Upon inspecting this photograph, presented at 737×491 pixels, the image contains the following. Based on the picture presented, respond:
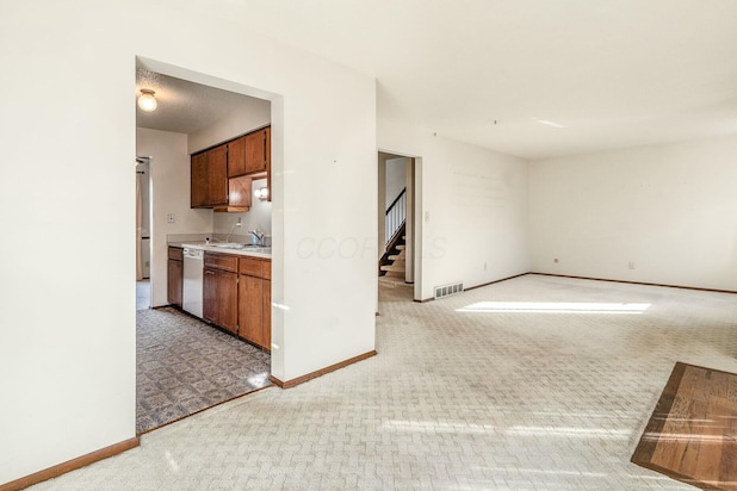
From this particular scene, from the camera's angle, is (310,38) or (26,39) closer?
(26,39)

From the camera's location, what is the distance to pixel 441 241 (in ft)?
17.9

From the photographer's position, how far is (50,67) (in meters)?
1.67

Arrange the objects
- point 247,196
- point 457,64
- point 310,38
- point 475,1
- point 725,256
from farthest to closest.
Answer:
point 725,256, point 247,196, point 457,64, point 310,38, point 475,1

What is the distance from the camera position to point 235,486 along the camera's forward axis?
5.30 feet

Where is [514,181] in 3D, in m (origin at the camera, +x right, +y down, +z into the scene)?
(2.77, -1.21, 7.17)

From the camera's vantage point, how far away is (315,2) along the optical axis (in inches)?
81.8

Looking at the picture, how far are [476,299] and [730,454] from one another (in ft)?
11.7

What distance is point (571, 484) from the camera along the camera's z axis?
1.63 m

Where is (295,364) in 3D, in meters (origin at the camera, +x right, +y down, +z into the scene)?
(-0.51, 0.82, 2.63)

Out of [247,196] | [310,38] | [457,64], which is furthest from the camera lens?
[247,196]

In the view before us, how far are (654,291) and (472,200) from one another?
3.13 m

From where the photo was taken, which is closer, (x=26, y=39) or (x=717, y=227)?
(x=26, y=39)

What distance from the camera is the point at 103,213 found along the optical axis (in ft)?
5.97

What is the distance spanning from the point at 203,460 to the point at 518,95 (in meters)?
3.84

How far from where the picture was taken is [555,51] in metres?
2.73

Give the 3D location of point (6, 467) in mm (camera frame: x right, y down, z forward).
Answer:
(-1525, 938, 1604)

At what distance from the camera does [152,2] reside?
1.94 m

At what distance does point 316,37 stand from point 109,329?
207 cm

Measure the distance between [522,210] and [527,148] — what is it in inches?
60.1

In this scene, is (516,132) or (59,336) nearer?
(59,336)

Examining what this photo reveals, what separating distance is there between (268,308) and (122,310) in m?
1.31

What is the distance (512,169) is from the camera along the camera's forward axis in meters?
7.07
